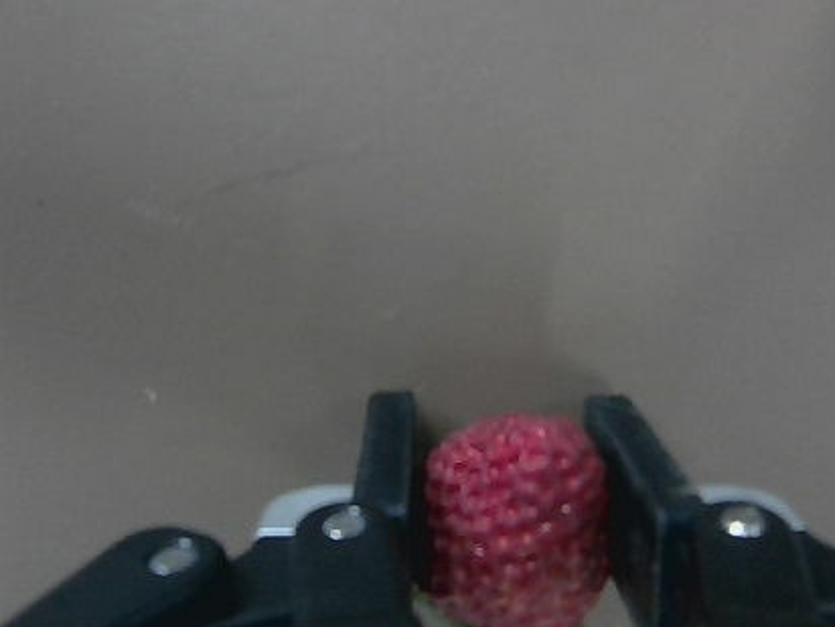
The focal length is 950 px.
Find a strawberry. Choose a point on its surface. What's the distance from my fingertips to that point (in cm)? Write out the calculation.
Where the fingertips would meet: at (506, 454), depth ≈ 15.9 cm
Strawberry: at (513, 481), depth ≈ 13.0 cm
Forward = object depth − fingertip depth = 13.0 − 15.9 = -2.9 cm
Right of the fingertips ≈ -0.1 cm
Down from the fingertips ≈ -0.3 cm
Distance = √(forward² + right² + down²) = √((-2.9)² + (-0.1)² + (-0.3)²) = 2.9 cm
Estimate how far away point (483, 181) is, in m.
0.143
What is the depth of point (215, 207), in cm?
14.6
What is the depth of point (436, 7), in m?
0.136
